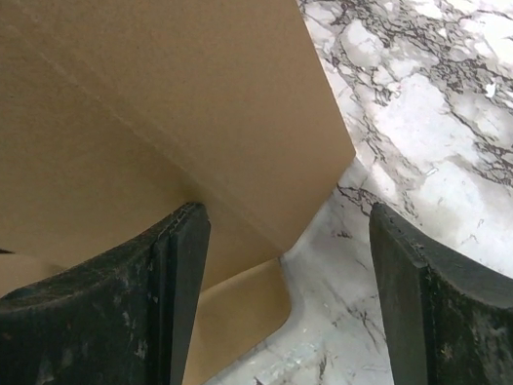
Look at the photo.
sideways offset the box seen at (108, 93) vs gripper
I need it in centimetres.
left: 4.2
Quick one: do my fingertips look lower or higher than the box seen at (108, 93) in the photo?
lower
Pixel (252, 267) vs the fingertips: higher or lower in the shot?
lower
